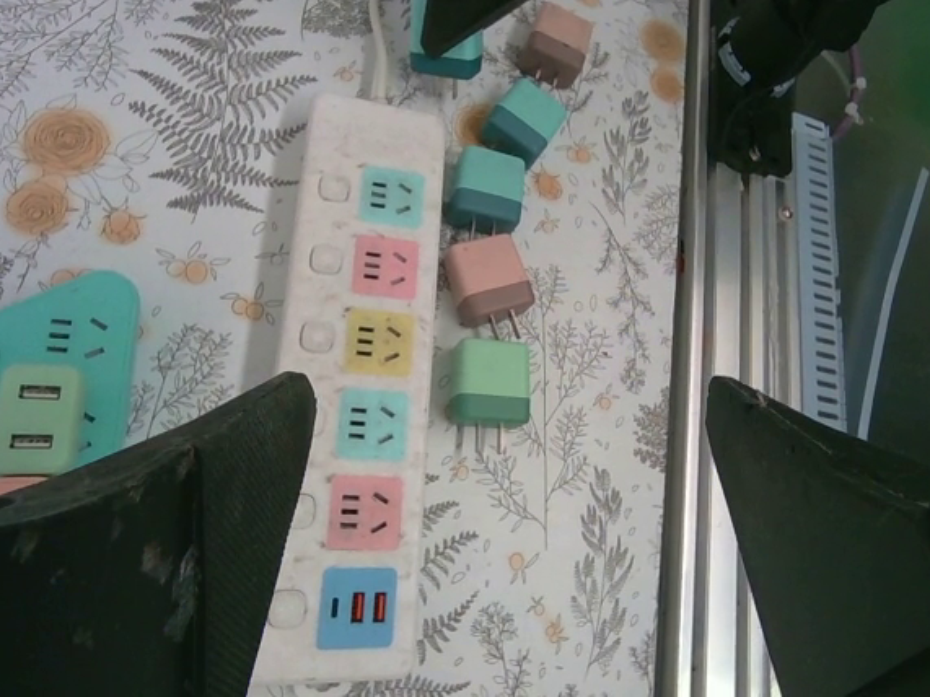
(1) Scanning the image left to right, which of the teal plug at <451, 67> or the teal triangular adaptor at <108, 316> would the arm reach last?
[a] the teal triangular adaptor [b] the teal plug
Solution: b
(2) If the teal plug at <451, 67> were moved slightly leftward in the frame, would it get farther from the teal triangular adaptor at <108, 316> in the image?
[a] no [b] yes
Solution: a
